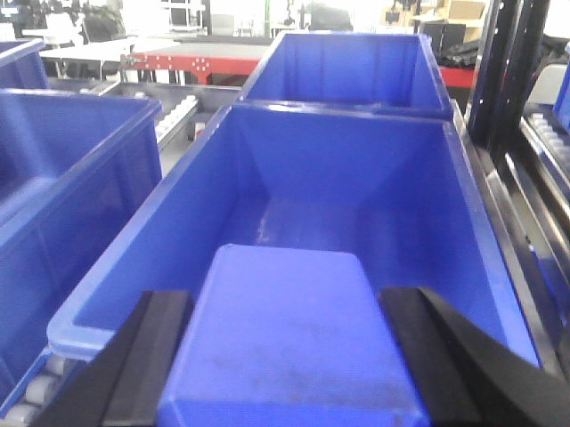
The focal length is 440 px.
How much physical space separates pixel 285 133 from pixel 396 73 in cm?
51.2

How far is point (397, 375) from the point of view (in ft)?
0.244

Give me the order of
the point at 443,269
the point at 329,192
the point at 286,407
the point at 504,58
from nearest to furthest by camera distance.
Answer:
the point at 286,407
the point at 443,269
the point at 329,192
the point at 504,58

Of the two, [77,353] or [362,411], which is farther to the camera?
[77,353]

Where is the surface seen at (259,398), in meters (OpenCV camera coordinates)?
(-0.004, 0.031, 0.068)

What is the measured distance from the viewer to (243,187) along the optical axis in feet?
2.489

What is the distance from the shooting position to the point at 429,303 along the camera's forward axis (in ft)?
0.333

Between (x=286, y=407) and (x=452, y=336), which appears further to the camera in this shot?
(x=452, y=336)

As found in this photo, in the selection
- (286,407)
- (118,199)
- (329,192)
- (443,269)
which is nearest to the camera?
(286,407)

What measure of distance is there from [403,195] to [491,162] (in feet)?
1.044

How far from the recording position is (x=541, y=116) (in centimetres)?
107.9

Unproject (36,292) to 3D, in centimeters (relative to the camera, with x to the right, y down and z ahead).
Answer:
(-27.1, 10.2, 48.3)

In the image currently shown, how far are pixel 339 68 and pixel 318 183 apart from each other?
0.477 meters

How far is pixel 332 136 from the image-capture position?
692mm

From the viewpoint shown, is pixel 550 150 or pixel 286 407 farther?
pixel 550 150

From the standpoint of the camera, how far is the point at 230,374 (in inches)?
2.86

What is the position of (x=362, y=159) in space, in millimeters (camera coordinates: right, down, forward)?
(122, -63, 701)

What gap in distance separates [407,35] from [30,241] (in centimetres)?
95.7

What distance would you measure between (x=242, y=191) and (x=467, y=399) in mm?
695

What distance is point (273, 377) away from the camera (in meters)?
0.072

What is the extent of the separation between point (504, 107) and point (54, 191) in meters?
0.884

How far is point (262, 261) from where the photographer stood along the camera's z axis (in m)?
0.106

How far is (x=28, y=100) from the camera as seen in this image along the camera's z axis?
2.496ft
